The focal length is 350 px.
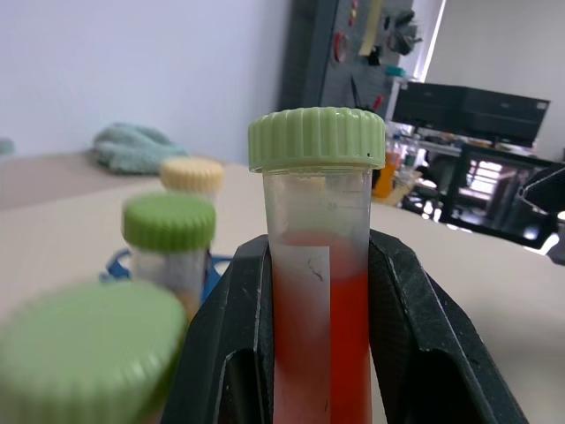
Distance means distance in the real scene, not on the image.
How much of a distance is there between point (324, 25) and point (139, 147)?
72.3 centimetres

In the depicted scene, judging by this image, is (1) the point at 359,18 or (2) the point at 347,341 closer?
(2) the point at 347,341

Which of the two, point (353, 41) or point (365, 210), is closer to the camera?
point (365, 210)

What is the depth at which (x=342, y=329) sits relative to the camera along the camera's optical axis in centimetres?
7.7

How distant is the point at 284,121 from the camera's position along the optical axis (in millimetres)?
74

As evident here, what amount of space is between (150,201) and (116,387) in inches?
3.41

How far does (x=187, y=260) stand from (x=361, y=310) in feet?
0.24

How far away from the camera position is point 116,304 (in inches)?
2.98

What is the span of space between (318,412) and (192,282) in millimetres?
76

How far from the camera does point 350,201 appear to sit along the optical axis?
0.08 metres

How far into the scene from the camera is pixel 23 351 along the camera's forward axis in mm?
60

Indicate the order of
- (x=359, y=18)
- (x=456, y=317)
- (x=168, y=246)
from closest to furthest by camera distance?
(x=456, y=317)
(x=168, y=246)
(x=359, y=18)

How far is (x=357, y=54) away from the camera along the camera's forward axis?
119.8cm

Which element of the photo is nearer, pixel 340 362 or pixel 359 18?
pixel 340 362

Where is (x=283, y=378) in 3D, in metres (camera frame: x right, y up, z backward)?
(0.001, -0.039, -0.081)

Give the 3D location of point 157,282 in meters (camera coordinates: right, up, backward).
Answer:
(-0.046, -0.025, -0.130)

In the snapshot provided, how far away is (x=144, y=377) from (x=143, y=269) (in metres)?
0.07

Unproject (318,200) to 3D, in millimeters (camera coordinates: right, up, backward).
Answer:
(8, 3, -76)

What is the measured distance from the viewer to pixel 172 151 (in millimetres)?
588

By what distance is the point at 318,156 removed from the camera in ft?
0.23

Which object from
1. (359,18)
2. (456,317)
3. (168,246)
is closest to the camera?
(456,317)

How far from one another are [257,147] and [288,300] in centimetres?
3.6

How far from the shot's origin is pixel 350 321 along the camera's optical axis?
0.08m
